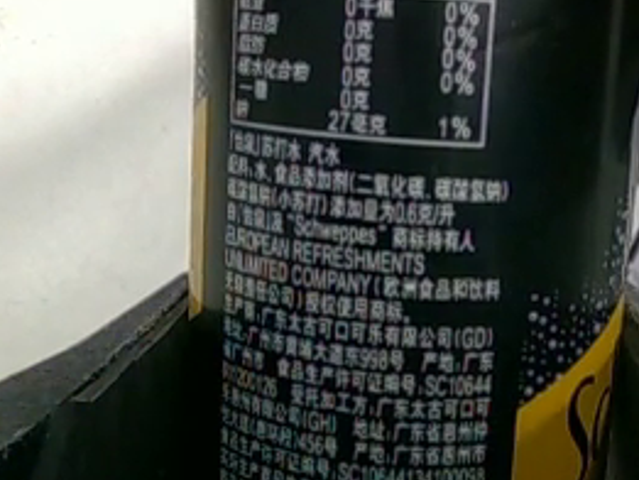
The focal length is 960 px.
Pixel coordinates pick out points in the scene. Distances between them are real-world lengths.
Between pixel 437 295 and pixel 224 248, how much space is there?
0.03 meters

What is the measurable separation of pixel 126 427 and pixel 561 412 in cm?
4.8

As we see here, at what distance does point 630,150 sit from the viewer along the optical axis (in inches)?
4.37

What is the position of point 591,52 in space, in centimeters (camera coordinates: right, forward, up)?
(3.0, 10.1, 2.0)

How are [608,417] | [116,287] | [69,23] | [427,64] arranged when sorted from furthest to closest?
[69,23]
[116,287]
[608,417]
[427,64]

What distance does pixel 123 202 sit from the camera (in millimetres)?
454

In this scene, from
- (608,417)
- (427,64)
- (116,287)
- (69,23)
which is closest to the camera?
(427,64)

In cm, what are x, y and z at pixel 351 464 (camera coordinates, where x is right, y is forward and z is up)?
(0.4, 10.4, -2.4)

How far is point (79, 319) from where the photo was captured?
0.41 metres

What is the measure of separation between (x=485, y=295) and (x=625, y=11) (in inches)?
1.42

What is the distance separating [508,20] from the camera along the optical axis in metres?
0.10

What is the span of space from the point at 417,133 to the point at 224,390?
0.04 meters

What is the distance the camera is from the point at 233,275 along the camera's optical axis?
0.11m

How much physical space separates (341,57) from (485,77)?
0.050 ft

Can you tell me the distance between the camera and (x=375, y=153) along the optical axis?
0.10 m

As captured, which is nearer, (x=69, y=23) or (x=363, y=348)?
(x=363, y=348)

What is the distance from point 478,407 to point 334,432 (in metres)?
0.02

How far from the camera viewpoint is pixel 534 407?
0.10 metres

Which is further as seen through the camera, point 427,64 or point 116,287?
point 116,287

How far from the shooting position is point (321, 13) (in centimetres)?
10.0

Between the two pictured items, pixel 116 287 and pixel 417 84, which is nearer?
pixel 417 84

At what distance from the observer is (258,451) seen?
0.11 m

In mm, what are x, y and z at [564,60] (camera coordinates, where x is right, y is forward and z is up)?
(26, 100, 19)
